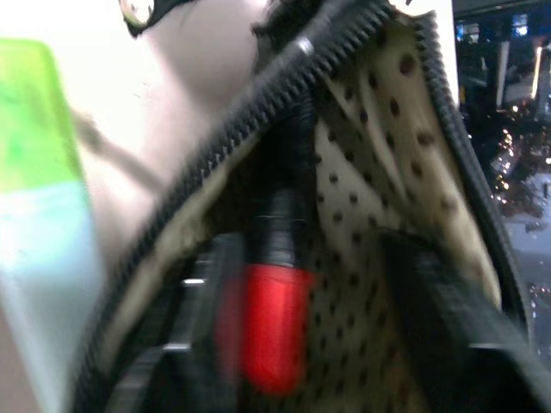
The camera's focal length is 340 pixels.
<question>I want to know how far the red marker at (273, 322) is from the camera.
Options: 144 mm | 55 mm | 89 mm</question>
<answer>89 mm</answer>
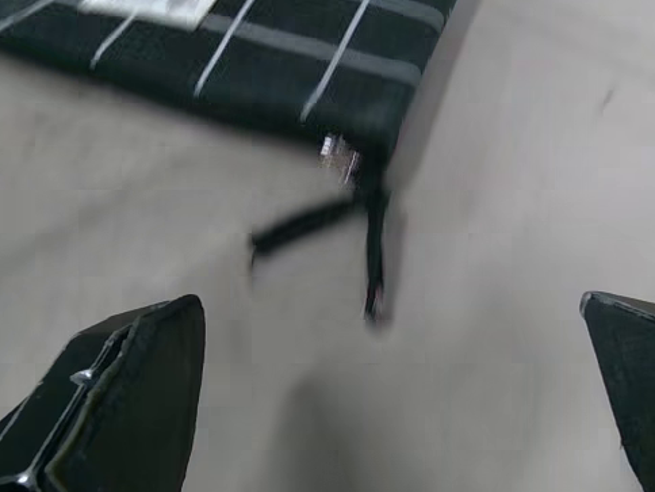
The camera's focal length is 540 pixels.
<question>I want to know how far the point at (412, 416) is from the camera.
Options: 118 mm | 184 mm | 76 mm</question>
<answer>118 mm</answer>
